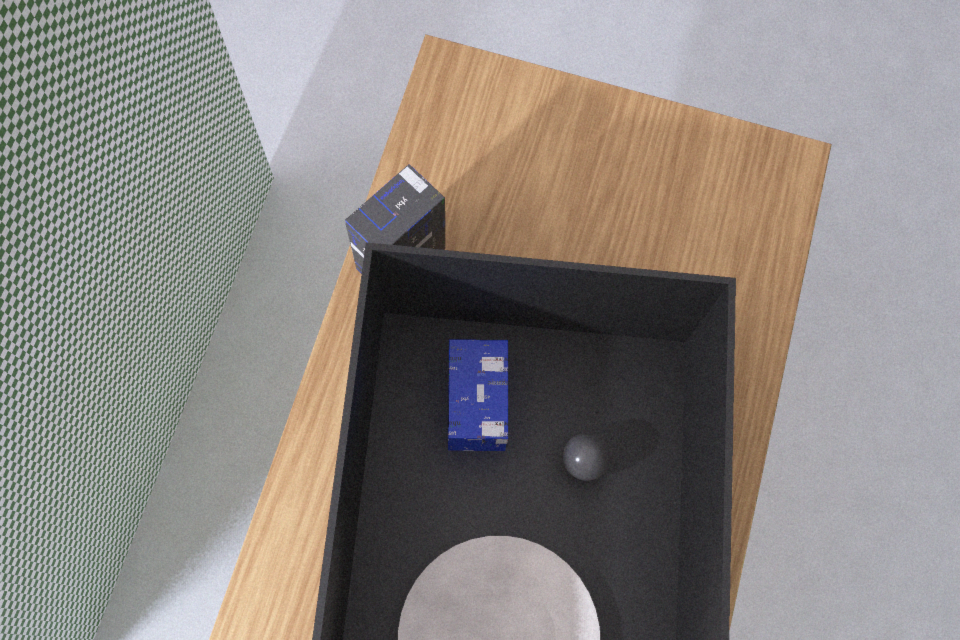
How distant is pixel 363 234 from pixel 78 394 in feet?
1.90

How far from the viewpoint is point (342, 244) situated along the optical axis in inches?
83.34

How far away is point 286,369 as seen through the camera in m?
2.04

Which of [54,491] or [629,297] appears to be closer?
[629,297]

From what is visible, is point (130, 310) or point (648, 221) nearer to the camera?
point (648, 221)

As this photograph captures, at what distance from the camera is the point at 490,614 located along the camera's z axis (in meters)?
1.23

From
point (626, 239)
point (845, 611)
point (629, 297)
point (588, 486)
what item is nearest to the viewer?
point (629, 297)

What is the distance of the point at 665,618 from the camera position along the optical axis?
1.24 m

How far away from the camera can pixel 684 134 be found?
4.712 feet

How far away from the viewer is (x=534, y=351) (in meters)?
1.33

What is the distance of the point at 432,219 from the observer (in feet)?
4.09

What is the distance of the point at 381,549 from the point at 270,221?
1038 millimetres

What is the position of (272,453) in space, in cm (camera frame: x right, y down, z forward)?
(-38.9, 25.0, 198.4)

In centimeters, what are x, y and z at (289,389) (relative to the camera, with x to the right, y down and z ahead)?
(-36.4, 13.3, 202.3)

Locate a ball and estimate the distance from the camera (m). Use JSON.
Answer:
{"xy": [586, 456], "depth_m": 1.237}

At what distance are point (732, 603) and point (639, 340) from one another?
33.6cm

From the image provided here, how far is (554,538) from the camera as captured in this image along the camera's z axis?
126.3 cm

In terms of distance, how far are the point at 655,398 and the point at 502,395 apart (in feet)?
0.69
